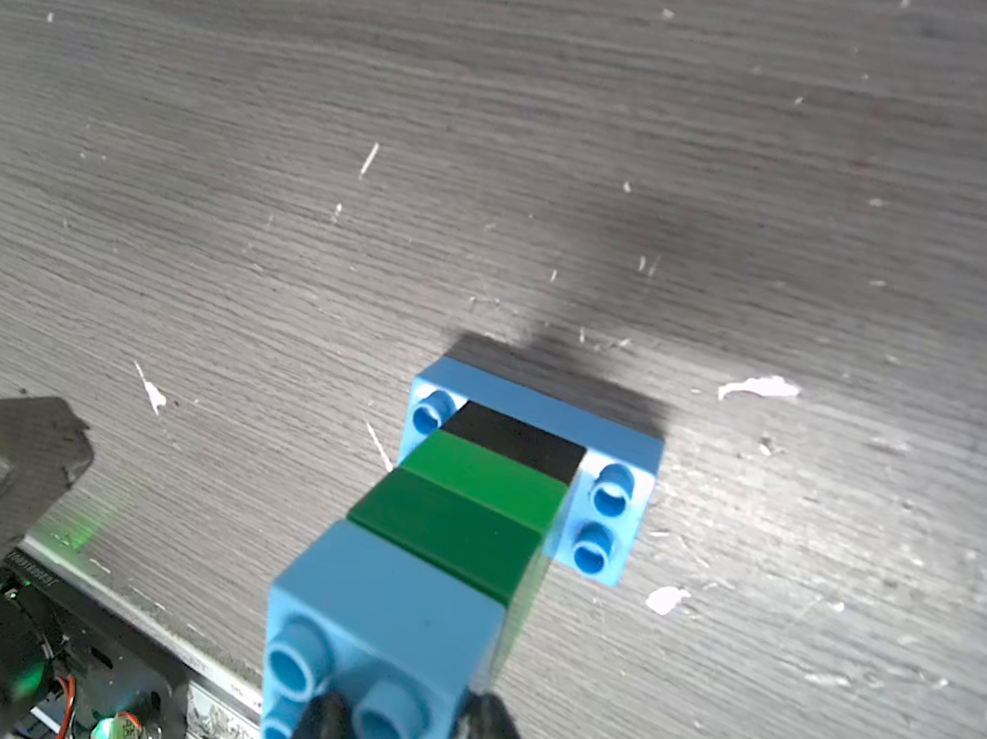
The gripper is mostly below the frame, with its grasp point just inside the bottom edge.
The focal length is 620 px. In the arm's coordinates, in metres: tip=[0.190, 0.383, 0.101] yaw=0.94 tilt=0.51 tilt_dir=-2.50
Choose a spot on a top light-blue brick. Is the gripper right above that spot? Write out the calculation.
Top light-blue brick: pixel (378, 635)
Where the gripper would land: (421, 722)
Error right in the picture ≈ -0.005 m
Error up in the picture ≈ 0.016 m
Picture right, in the arm's axes = (cos(yaw), sin(yaw)) = (cos(0.94), sin(0.94)) = (0.590, 0.808)
Picture up, in the arm's axes = (-sin(yaw), cos(yaw)) = (-0.808, 0.590)
Move = error right × picture right + error up × picture up = -0.005 × (0.590, 0.808) + 0.016 × (-0.808, 0.590) = (-0.016, 0.005) m
Target = tip + move = (0.190, 0.383) + (-0.016, 0.005) = (0.174, 0.388) m
Distance to move = √((-0.016)² + 0.005²) = 0.017 m
Lined up (within 0.02 m)? 0.017 < 0.02, so yes
